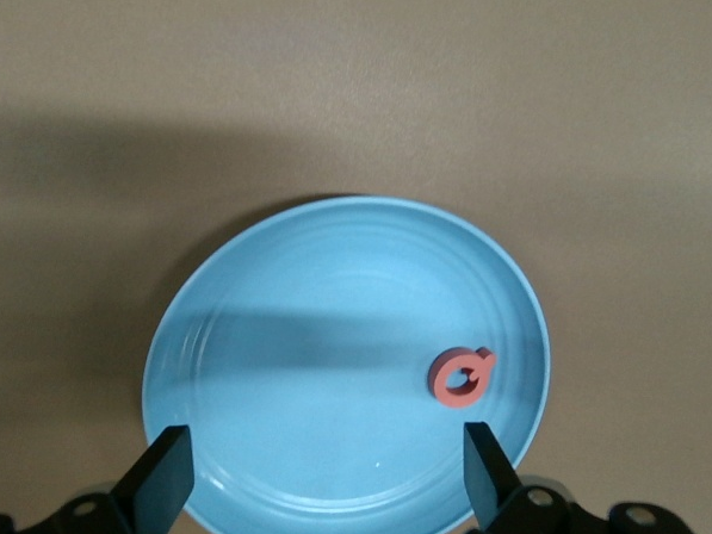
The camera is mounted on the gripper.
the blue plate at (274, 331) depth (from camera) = 226 millimeters
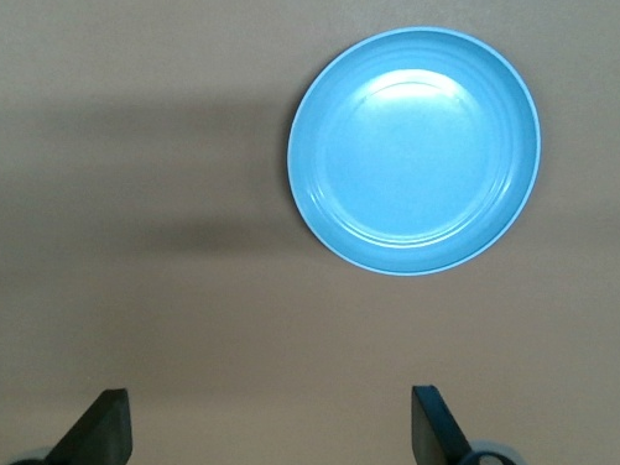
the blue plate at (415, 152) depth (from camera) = 394 millimeters
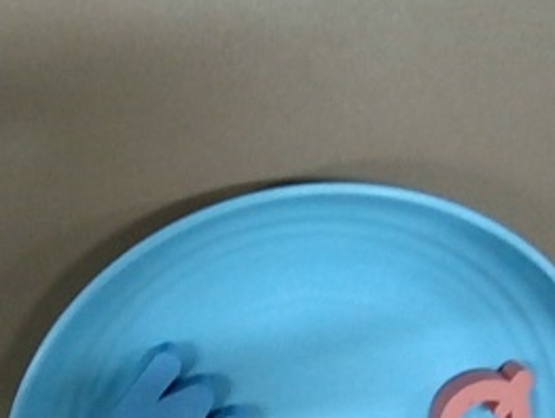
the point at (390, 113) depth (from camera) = 253 millimeters
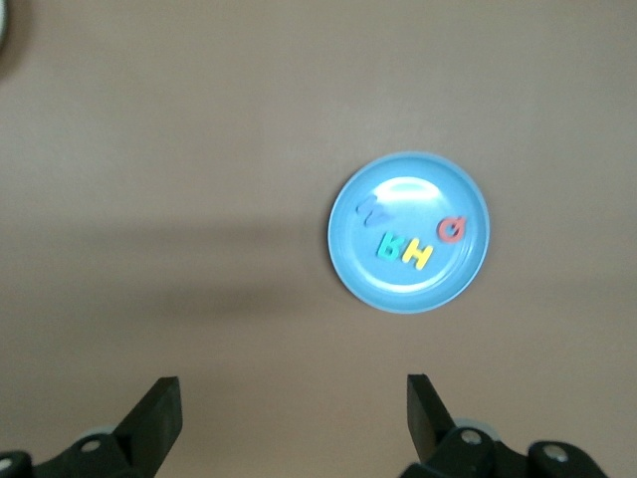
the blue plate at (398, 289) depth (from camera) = 499 millimeters
